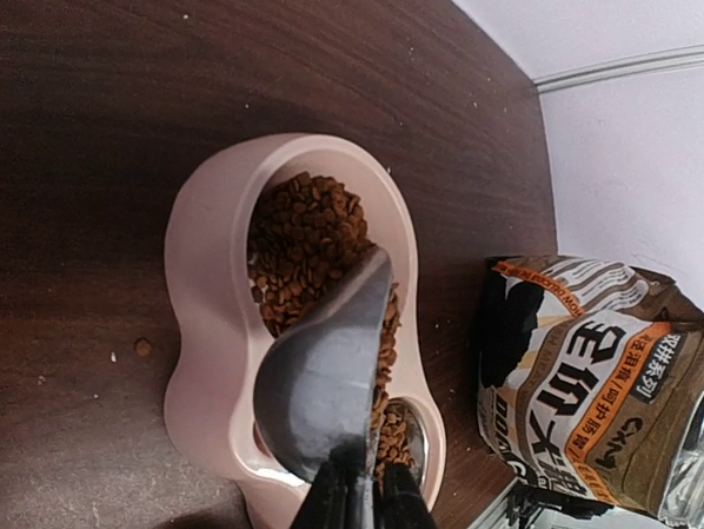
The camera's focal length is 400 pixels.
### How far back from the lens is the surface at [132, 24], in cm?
roughly 17.4 centimeters

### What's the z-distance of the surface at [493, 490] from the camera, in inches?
roughly 18.4 inches

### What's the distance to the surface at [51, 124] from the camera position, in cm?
roughly 14.7 centimeters

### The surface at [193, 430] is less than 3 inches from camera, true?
no

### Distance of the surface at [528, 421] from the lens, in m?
roughly 0.271 meters

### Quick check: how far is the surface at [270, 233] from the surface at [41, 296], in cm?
roughly 12.6 centimeters

